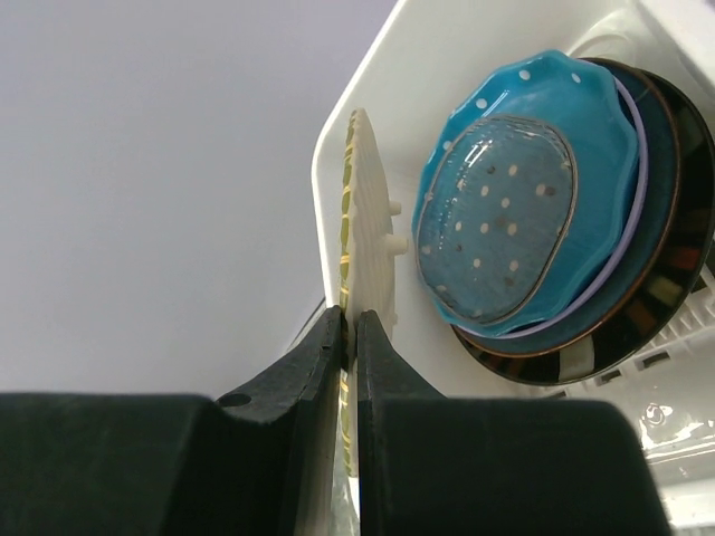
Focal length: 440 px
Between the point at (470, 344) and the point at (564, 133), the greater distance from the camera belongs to the point at (470, 344).
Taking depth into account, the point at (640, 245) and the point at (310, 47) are 0.339 m apart.
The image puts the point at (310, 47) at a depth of 0.419 m.
